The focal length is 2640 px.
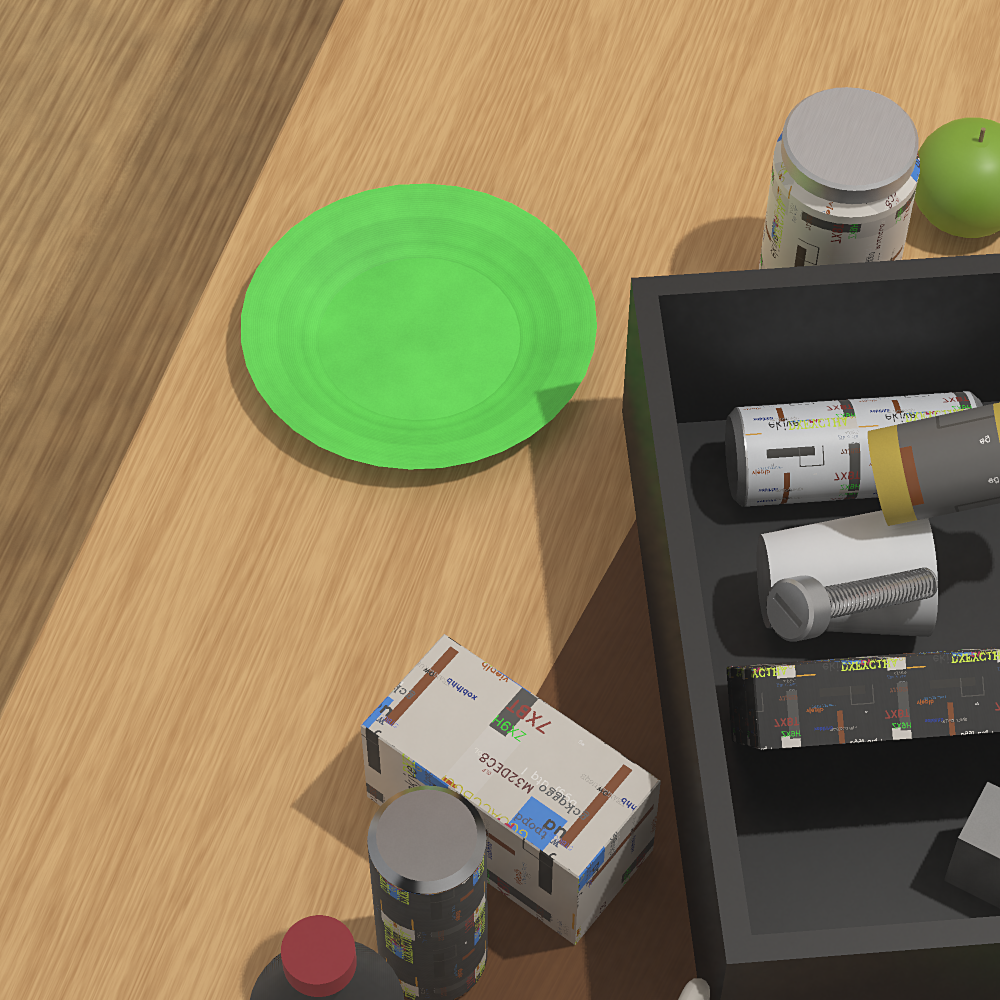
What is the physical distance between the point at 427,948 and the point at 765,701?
197mm

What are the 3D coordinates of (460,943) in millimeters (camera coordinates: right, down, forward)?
(-18, 204, 1215)

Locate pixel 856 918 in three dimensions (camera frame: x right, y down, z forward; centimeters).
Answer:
(17.4, 20.5, 129.0)

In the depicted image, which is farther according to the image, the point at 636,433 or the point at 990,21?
the point at 990,21

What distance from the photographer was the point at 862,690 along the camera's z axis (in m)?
1.25

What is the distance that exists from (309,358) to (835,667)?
381 mm

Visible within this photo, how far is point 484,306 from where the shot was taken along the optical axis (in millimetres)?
1495

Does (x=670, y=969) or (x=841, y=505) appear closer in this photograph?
(x=670, y=969)

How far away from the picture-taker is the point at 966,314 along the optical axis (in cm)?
138.8

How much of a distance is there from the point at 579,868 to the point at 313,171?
1.685 ft

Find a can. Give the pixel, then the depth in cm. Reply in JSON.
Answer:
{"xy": [430, 891], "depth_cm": 115.9}

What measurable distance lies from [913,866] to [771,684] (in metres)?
0.14

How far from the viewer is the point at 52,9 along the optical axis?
2803 millimetres

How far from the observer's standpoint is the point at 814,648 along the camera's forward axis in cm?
137.3

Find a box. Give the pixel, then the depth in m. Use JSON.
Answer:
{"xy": [519, 783], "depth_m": 1.248}

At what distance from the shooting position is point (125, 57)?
276.5 centimetres

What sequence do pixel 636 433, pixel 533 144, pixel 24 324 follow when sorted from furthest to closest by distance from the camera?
pixel 24 324
pixel 533 144
pixel 636 433

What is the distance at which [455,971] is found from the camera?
4.063 feet

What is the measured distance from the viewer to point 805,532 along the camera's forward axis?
1.34 meters
